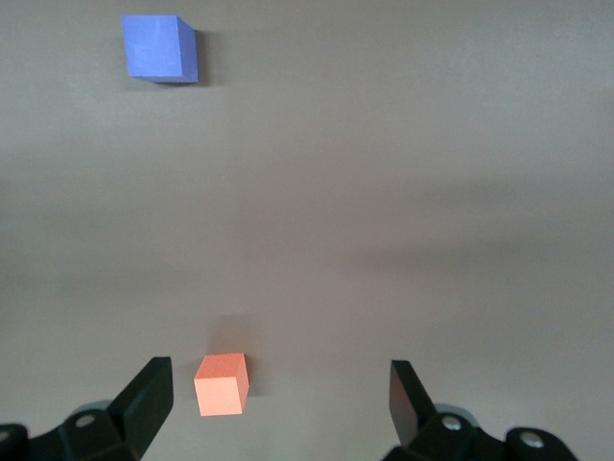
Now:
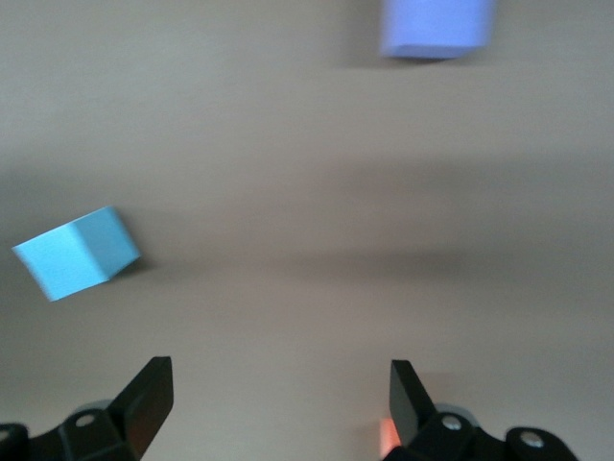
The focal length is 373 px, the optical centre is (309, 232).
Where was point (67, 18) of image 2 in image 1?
out of view
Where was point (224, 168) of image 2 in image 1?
[52, 166]
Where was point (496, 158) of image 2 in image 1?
[241, 149]
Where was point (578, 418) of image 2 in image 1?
[348, 344]
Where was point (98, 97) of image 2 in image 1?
out of view
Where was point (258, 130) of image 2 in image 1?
[71, 137]
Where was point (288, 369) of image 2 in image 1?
[124, 318]
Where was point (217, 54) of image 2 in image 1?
[33, 85]
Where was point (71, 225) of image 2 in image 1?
out of view
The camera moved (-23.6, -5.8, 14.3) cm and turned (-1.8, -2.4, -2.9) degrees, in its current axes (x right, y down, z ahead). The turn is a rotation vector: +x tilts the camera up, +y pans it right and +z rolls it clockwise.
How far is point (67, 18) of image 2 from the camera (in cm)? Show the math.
Match in image 1: out of view, so can't triangulate
Estimated depth ≈ 32.4 cm
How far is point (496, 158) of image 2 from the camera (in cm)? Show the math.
Match in image 1: (241, 149)
Lens distortion: small
Without the rotation = (241, 149) rotated by (1.8, 2.4, 2.9) degrees = (261, 134)
Disparity in x = 261 - 496 = -235 px
Pixels from centre = 261 - 309 = -48 px
Depth = (focal length · move right - pixels from centre · move ahead) / disparity = (373 · (-23.6) - (-48) · 14.3) / (-235) = (-8802.8 - (-686.4)) / (-235) = -8116.4 / (-235) = 34.5 cm
